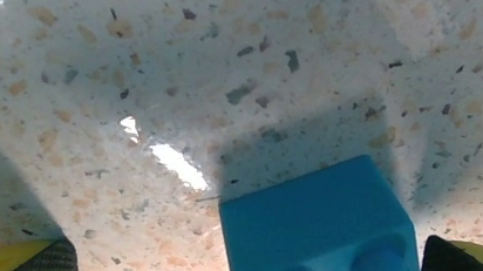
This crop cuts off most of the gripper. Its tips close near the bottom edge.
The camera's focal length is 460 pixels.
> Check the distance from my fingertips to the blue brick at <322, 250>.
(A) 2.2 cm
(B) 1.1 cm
(A) 2.2 cm
